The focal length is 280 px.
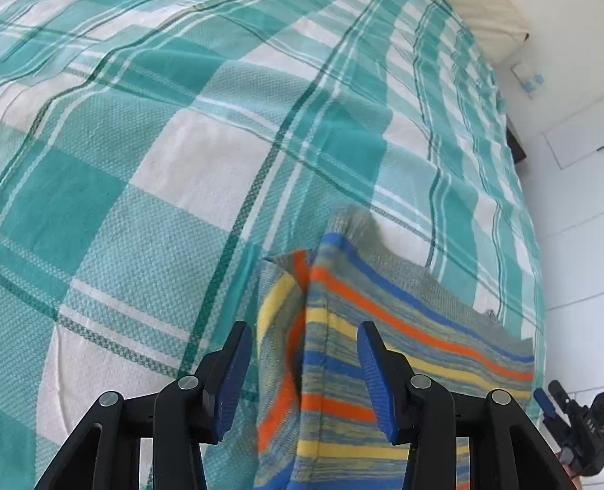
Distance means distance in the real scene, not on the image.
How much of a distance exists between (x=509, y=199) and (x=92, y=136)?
673mm

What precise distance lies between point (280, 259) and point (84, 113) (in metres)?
0.177

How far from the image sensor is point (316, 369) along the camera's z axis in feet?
0.502

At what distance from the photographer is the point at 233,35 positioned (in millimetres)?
231

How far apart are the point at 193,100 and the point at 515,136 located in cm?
161.1

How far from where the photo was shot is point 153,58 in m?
0.169

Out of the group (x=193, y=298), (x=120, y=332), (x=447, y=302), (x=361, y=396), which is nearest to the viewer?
(x=120, y=332)

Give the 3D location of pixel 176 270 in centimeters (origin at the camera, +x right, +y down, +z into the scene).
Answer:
(-7.1, 1.4, 14.5)

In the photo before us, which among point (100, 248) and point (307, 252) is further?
point (307, 252)

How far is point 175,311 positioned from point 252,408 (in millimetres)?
71

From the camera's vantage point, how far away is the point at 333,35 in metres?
0.364

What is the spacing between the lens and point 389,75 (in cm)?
40.0

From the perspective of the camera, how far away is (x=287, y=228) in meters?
0.190

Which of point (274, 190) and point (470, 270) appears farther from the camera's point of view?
point (470, 270)

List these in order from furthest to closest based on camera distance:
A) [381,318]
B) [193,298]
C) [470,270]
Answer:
[470,270] → [381,318] → [193,298]

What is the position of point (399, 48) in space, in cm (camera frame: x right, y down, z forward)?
(23.2, -47.9, 51.8)

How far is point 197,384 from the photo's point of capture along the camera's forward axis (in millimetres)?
71

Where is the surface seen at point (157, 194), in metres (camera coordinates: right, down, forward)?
(-0.088, -0.032, 0.152)

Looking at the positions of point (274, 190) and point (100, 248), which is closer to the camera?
point (100, 248)

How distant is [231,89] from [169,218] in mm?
122

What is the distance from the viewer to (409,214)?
252mm

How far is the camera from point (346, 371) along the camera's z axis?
0.170m

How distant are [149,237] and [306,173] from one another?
123 millimetres
